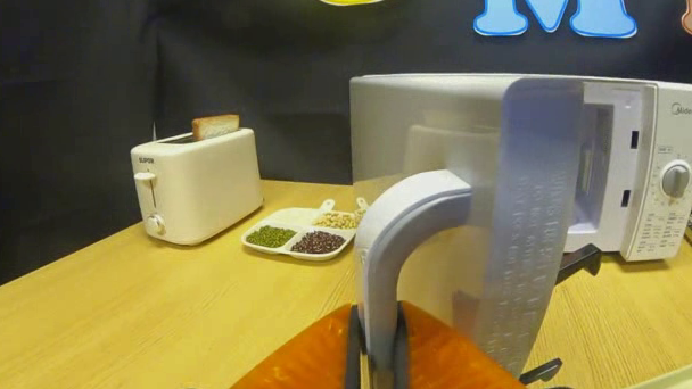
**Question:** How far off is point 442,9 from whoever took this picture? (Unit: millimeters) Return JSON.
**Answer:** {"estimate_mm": 628}

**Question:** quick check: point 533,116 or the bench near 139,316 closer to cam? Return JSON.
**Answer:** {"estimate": "point 533,116"}

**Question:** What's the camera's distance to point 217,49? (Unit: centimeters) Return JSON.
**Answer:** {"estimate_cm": 81.9}

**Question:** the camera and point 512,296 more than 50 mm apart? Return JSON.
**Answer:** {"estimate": true}

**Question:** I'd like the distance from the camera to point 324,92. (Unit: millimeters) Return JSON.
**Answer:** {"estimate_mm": 768}

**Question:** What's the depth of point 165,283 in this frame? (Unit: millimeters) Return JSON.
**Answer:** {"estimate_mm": 408}

